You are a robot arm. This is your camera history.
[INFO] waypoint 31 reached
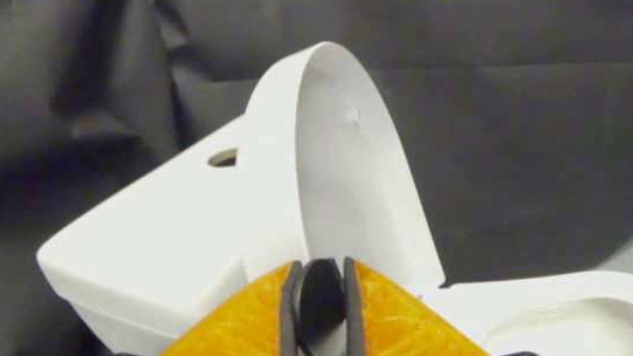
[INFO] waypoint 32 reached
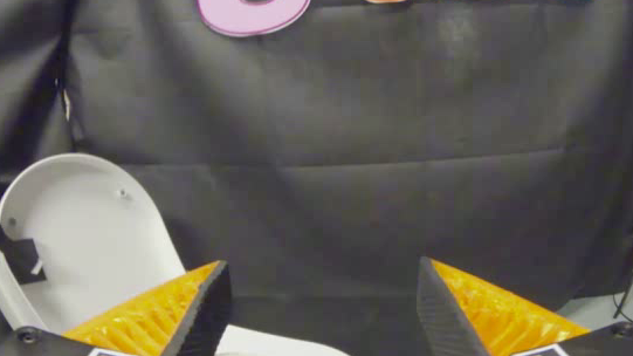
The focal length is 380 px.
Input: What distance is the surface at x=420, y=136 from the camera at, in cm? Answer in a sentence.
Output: Its depth is about 74.4 centimetres.
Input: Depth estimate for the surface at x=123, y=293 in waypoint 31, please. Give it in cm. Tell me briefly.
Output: Roughly 14.1 centimetres.
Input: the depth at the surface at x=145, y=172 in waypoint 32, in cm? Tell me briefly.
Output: Roughly 84.0 centimetres.
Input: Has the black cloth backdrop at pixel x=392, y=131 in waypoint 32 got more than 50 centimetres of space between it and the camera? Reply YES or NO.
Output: YES
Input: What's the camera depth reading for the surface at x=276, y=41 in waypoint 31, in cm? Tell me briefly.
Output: Roughly 56.1 centimetres from the viewpoint.
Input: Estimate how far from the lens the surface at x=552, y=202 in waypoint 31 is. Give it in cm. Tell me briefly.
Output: Close to 70.8 centimetres.
